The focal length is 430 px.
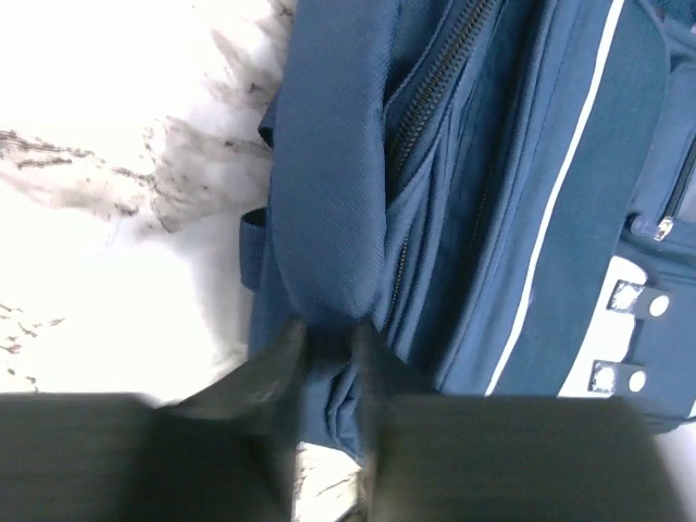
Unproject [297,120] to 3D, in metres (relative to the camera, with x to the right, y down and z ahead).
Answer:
(-0.017, -0.045, 0.131)

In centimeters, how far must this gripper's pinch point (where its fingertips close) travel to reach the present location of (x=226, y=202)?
6.1

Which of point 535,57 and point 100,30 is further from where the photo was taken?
point 535,57

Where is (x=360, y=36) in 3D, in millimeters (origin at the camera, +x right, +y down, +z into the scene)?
(3, -68, 125)

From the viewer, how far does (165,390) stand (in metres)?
0.176

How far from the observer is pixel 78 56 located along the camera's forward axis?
11.7cm

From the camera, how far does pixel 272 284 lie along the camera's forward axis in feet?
0.482

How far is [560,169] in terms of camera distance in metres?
0.189

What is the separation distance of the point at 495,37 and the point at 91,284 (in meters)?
0.175

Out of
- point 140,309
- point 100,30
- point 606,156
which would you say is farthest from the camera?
point 606,156

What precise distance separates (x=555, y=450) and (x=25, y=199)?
145 millimetres

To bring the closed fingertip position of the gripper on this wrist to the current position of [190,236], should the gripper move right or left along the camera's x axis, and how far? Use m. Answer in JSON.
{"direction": "left", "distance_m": 0.053}

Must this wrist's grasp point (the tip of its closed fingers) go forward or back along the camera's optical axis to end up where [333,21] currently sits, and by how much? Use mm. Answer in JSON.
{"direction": "back", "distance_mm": 23}

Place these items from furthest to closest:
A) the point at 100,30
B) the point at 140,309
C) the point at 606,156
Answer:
the point at 606,156 → the point at 140,309 → the point at 100,30

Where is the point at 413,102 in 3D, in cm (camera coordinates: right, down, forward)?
(2.1, -5.6, 14.4)

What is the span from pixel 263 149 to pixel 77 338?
0.094 metres

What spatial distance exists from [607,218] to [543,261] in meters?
0.054

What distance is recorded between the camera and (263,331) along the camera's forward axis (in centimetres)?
15.3

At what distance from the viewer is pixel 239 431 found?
0.050 m

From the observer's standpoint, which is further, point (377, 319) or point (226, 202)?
point (226, 202)

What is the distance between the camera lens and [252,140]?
159 mm

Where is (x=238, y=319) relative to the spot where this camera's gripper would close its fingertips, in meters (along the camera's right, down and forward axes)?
(-0.043, 0.004, 0.037)

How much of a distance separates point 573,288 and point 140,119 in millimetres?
241

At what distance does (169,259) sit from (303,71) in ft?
0.268

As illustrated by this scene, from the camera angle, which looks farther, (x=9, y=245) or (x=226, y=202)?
(x=226, y=202)

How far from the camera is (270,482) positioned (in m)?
0.067

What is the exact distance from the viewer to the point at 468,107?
0.172 meters
